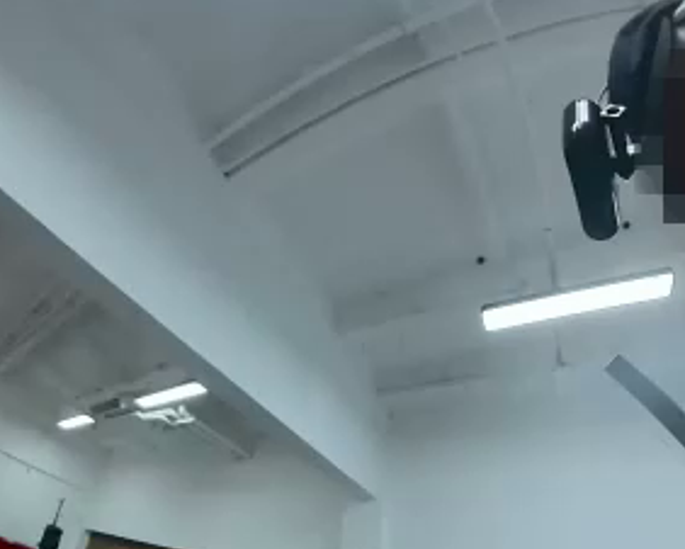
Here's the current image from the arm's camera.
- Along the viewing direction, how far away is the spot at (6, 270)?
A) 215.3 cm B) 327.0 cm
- B
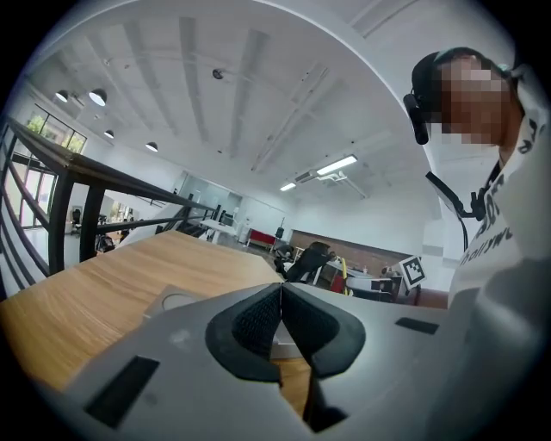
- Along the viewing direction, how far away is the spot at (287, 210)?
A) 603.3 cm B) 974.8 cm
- A
